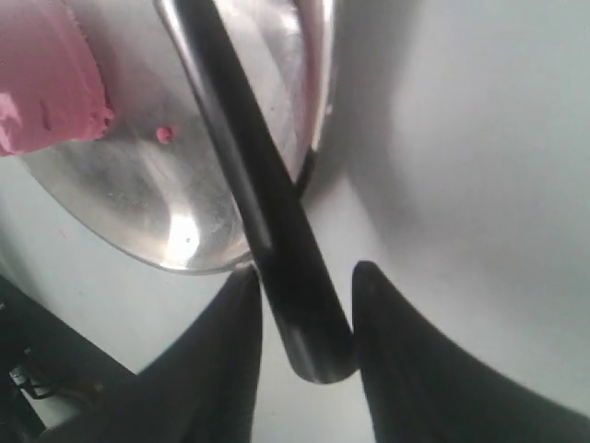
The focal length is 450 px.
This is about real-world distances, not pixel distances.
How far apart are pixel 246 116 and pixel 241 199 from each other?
20mm

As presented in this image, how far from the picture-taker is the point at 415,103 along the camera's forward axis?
118 millimetres

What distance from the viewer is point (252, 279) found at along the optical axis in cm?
11.2

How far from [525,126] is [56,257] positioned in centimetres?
36.5

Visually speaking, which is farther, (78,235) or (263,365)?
(78,235)

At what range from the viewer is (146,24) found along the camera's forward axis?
6.41 inches

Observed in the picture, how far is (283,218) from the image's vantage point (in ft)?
0.368

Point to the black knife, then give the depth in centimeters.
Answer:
(268, 212), 11.1 centimeters

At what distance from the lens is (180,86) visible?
165mm

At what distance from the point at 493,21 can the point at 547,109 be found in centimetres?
2.2

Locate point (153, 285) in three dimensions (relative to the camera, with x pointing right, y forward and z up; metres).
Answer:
(-0.084, 0.273, -0.050)

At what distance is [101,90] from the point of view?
195mm

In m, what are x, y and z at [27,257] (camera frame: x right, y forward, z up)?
(-0.248, 0.428, -0.053)

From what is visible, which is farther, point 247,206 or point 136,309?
point 136,309

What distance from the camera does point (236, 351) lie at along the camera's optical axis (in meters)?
0.091

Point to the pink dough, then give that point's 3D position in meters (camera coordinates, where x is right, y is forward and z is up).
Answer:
(46, 83), at (-0.096, 0.179, 0.046)

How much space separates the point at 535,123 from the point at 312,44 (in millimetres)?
58

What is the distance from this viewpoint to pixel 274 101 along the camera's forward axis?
0.139m

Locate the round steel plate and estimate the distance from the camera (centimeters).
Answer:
[139,197], 21.6 centimeters

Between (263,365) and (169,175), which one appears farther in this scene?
(263,365)
